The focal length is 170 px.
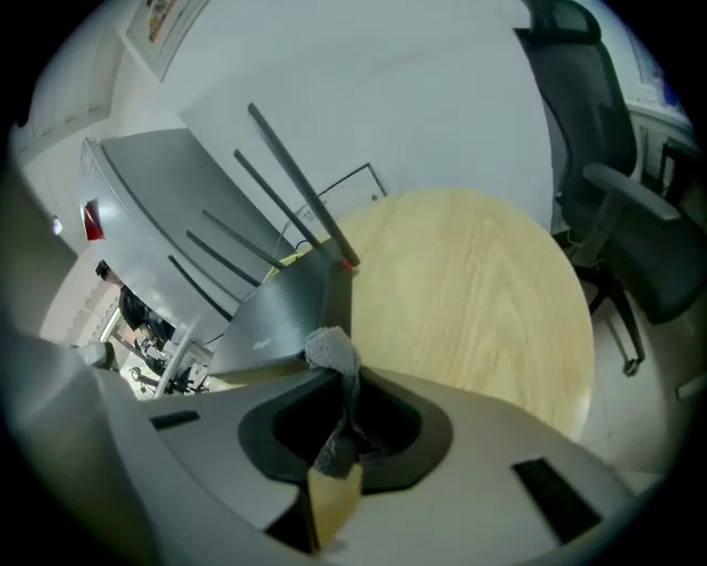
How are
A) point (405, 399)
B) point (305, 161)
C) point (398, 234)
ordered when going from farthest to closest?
point (305, 161) > point (398, 234) > point (405, 399)

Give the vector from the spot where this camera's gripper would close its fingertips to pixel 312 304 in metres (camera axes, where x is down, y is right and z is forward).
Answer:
(-0.033, -0.031, 0.041)

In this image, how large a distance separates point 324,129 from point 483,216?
42.2 cm

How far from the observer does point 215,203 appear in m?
0.508

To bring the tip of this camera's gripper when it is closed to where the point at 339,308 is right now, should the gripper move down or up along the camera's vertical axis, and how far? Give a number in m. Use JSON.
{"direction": "up", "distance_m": 0.027}

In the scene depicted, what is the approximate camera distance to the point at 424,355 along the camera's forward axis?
0.362 ft

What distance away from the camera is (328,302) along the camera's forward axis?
0.145 m

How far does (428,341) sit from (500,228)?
0.463 feet

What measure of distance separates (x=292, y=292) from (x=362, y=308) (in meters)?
0.085

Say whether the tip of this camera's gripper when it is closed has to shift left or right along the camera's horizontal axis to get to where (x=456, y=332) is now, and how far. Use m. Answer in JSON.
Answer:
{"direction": "right", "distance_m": 0.082}

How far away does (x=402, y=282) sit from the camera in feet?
0.557

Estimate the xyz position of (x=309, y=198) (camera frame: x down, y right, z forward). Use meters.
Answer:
(-0.082, -0.043, 0.150)

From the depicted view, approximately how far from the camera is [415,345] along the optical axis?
0.391 ft

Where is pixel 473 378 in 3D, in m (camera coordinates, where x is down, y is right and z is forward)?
(0.060, 0.074, 0.082)

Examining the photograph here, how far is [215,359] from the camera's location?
206mm

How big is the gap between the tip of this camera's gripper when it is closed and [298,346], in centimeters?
3.9

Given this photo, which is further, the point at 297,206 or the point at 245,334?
the point at 297,206

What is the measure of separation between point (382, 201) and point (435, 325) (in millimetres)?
339

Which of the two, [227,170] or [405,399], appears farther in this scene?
[227,170]

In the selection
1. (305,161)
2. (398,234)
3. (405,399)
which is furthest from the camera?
(305,161)

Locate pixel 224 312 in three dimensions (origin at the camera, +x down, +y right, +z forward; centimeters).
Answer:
(6.0, -25.8, 28.1)

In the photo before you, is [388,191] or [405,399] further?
[388,191]

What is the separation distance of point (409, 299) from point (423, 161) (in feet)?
1.301

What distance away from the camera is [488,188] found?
0.344 metres

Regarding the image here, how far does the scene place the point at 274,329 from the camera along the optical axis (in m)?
0.155

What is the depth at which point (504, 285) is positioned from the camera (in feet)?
0.344

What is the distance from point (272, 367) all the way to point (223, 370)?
4.58 inches
